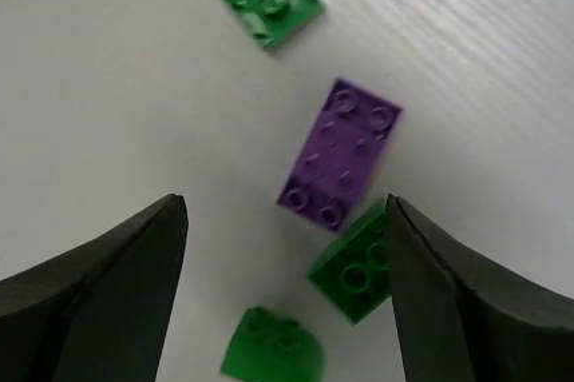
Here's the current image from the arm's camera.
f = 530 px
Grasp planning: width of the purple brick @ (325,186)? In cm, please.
3.1 cm.
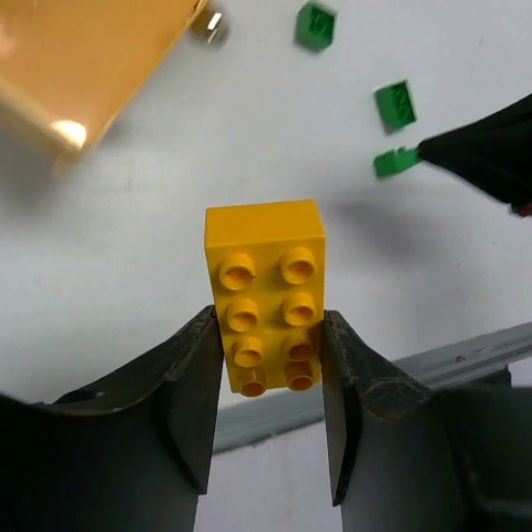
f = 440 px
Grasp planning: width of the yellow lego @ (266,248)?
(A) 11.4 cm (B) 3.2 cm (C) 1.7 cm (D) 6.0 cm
(B) 3.2 cm
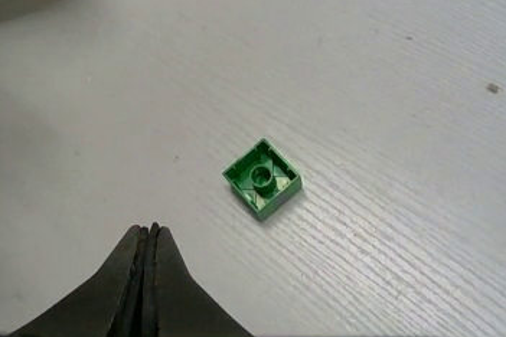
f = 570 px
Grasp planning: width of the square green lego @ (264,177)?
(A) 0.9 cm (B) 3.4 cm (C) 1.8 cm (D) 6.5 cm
(B) 3.4 cm
